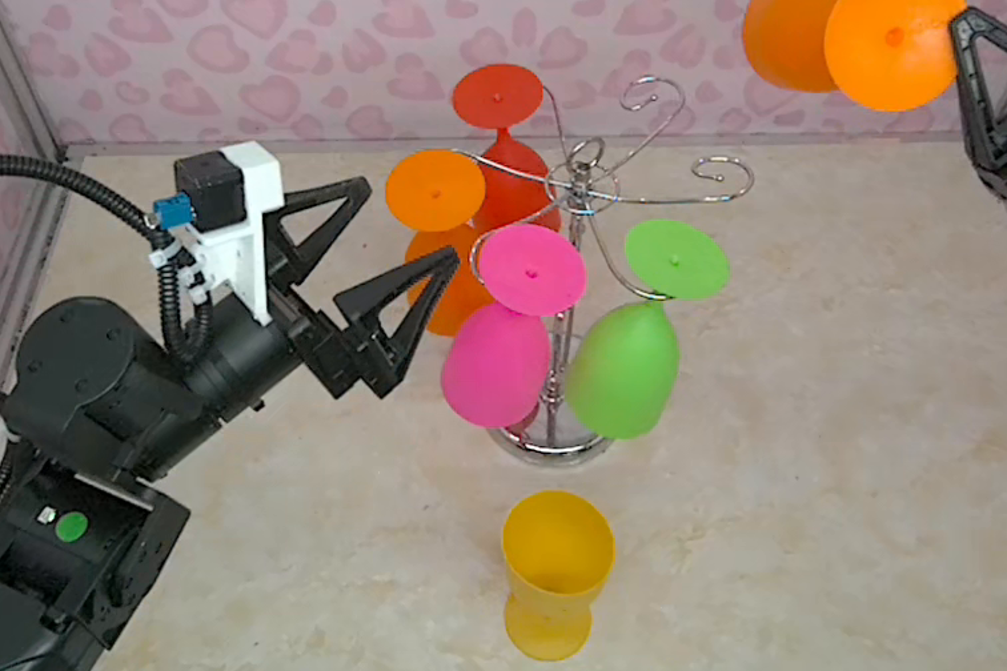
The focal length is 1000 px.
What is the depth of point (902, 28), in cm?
51.7
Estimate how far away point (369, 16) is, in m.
1.123
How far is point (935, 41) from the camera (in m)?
0.517
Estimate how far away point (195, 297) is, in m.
0.513
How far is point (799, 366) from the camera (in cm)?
103.3
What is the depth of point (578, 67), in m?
1.175
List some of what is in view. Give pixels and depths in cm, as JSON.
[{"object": "pink wine glass", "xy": [532, 274], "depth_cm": 68.9}, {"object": "red wine glass", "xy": [501, 97], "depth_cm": 81.5}]
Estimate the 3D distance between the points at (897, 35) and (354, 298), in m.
0.314
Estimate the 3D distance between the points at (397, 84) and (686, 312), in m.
0.434
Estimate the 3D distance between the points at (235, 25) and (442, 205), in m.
0.506
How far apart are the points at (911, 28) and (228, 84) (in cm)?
85.6
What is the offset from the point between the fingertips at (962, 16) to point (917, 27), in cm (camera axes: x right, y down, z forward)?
-2.2, 0.5, 0.3
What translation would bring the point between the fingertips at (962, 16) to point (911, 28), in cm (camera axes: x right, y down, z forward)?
-2.5, 0.5, 0.3
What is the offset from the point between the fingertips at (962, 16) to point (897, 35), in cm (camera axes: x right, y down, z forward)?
-3.1, 0.8, 0.7
